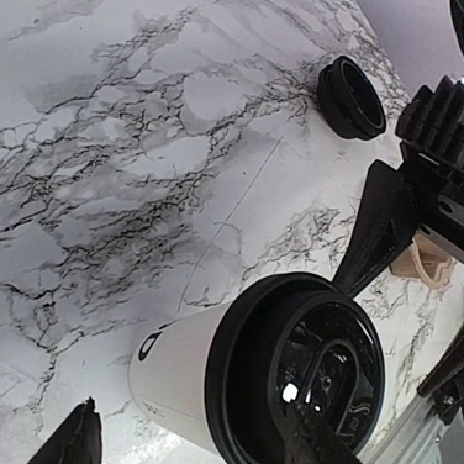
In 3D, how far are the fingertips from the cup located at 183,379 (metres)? roughly 0.059 metres
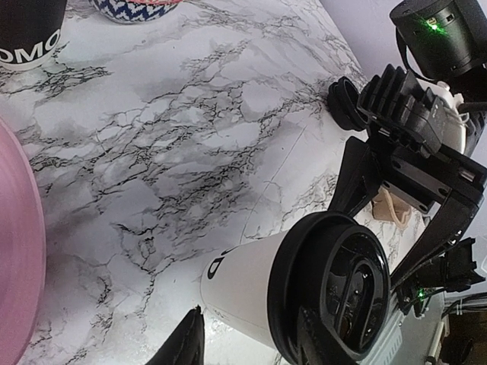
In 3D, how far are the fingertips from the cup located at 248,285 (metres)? roughly 0.029 metres
